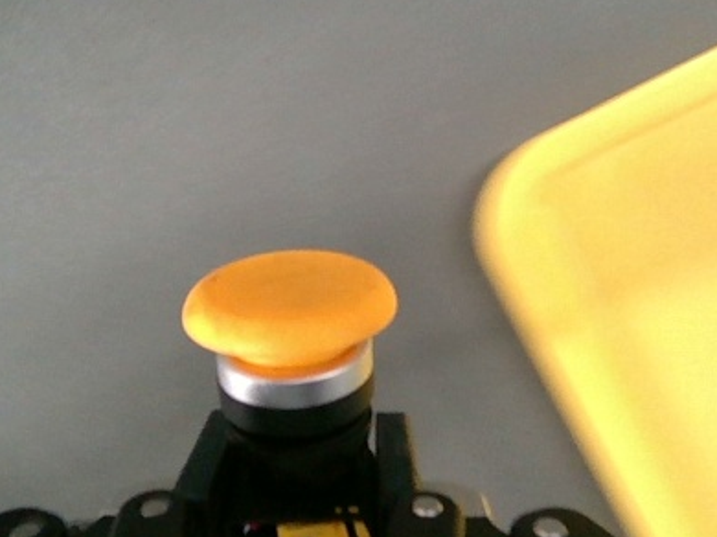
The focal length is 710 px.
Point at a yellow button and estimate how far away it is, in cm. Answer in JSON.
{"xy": [291, 309], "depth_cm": 12.2}
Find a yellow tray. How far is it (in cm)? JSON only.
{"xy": [699, 251], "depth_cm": 28.1}
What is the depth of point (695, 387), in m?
0.298
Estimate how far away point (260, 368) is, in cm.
12.0
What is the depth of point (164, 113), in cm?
29.4
